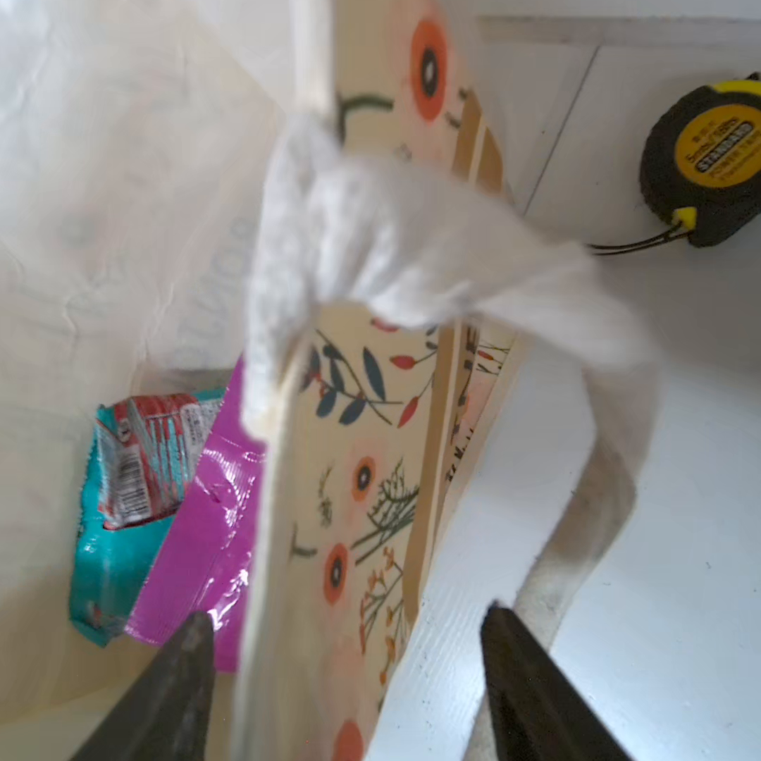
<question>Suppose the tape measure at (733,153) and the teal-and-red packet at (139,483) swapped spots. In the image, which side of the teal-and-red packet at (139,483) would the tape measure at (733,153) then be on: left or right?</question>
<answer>Left.</answer>
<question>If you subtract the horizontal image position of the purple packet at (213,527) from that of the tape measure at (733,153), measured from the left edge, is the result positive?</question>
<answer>Yes.</answer>
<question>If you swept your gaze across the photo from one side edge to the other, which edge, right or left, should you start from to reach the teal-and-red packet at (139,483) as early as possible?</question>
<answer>Left.</answer>
